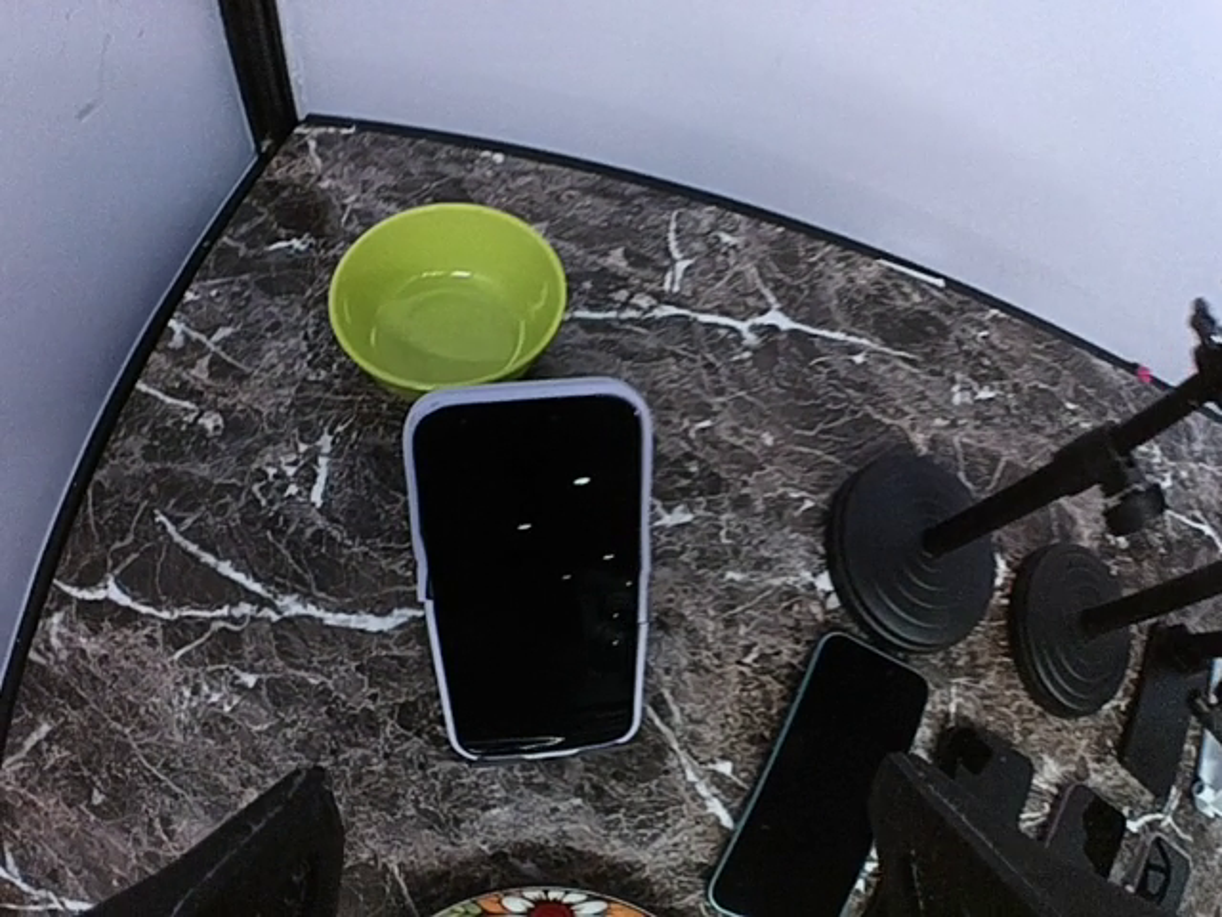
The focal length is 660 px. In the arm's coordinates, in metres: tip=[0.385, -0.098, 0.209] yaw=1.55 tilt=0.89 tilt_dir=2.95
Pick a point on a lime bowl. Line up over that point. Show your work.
Lime bowl: at (447, 297)
Going straight down, the gripper lands at: (521, 777)
Error right in the picture ≈ -0.049 m
Error up in the picture ≈ 0.236 m
Picture right, in the arm's axes = (cos(yaw), sin(yaw)) = (cos(1.55), sin(1.55)) = (0.021, 1.000)
Picture up, in the arm's axes = (-sin(yaw), cos(yaw)) = (-1.000, 0.021)
Move = error right × picture right + error up × picture up = -0.049 × (0.021, 1.000) + 0.236 × (-1.000, 0.021) = (-0.237, -0.044) m
Target = tip + move = (0.385, -0.098) + (-0.237, -0.044) = (0.148, -0.142) m
Distance to move = √((-0.237)² + (-0.044)²) = 0.241 m
Lined up already (within 0.02 m)? 0.241 ≥ 0.02, so no
